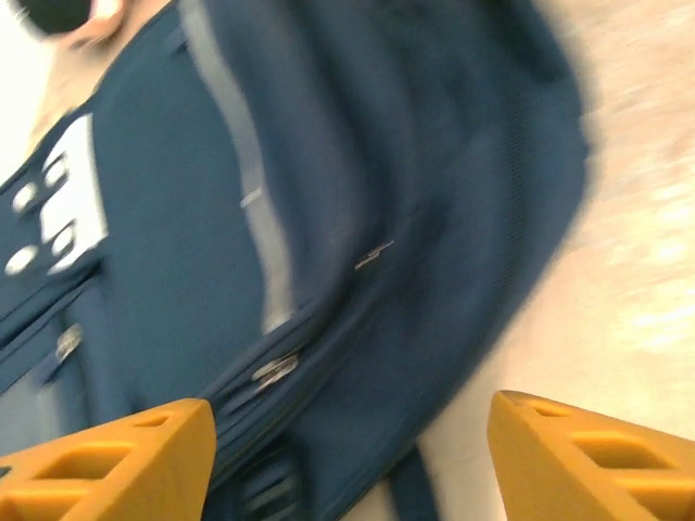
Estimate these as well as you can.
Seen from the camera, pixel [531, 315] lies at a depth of 199 mm.
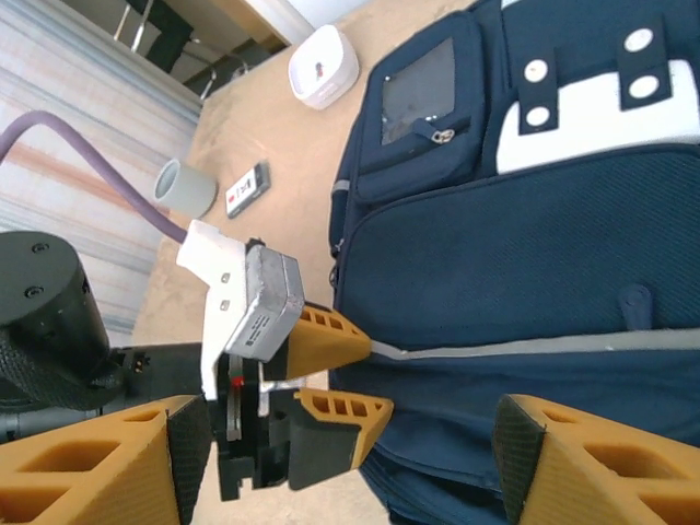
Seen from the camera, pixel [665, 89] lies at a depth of 253 mm.
